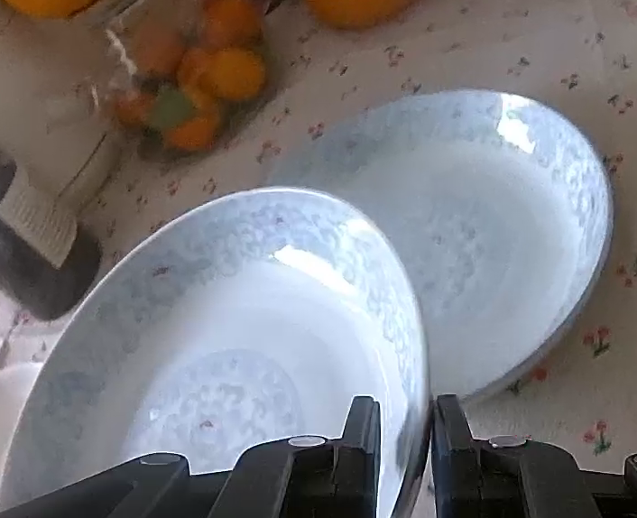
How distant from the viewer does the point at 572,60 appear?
0.33 meters

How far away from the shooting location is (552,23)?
0.36m

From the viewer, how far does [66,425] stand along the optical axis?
203mm

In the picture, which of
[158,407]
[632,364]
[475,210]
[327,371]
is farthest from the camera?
[475,210]

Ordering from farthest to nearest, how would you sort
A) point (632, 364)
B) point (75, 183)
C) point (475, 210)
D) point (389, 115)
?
1. point (75, 183)
2. point (389, 115)
3. point (475, 210)
4. point (632, 364)

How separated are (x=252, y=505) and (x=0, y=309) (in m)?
0.45

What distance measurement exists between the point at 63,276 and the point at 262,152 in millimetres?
147

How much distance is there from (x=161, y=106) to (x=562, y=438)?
31.7 centimetres

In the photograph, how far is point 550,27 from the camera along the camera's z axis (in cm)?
36.1

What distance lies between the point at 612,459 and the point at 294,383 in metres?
0.12

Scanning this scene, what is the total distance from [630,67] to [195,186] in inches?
10.38

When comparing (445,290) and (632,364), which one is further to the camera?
(445,290)

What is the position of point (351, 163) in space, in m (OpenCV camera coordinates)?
(0.016, -0.048, 0.341)

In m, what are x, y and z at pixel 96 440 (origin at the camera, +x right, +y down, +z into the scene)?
(-0.072, 0.058, 0.203)

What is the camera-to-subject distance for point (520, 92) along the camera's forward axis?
339 mm

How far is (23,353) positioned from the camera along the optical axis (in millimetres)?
410

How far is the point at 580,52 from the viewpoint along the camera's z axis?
1.102 feet

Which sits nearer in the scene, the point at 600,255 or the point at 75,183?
the point at 600,255

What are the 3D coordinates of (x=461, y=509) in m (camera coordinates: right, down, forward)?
(0.019, 0.035, 0.089)

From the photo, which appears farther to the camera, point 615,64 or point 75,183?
point 75,183

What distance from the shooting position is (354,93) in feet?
1.32

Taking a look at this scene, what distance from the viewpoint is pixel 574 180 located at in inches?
10.55

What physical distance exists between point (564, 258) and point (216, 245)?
13.8cm
